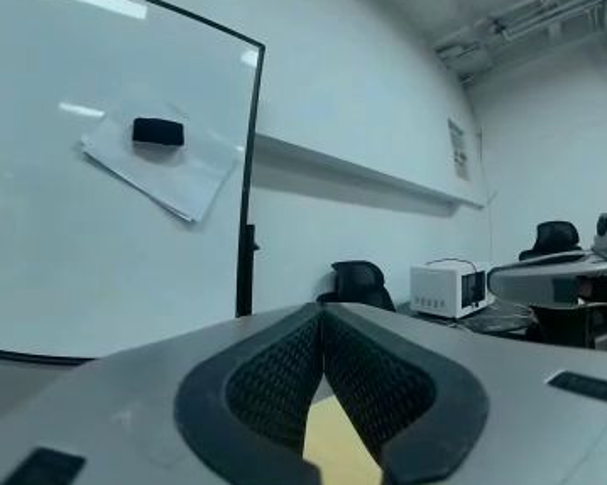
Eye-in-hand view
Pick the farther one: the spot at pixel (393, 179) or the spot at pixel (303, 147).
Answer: the spot at pixel (393, 179)
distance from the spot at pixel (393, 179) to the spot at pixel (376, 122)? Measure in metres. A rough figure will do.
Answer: 0.3 m
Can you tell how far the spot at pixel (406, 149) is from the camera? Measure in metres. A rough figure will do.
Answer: 1.4 m
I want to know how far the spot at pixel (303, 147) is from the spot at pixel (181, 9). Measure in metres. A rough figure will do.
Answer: 0.6 m
